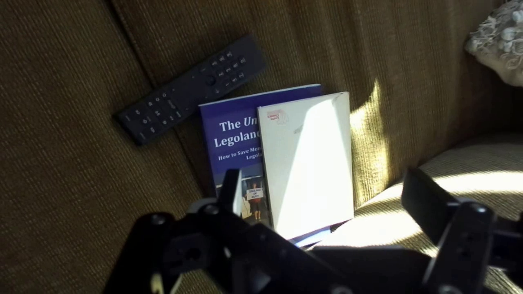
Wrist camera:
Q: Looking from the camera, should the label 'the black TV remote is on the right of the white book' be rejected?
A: yes
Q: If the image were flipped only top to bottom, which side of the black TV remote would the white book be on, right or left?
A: right
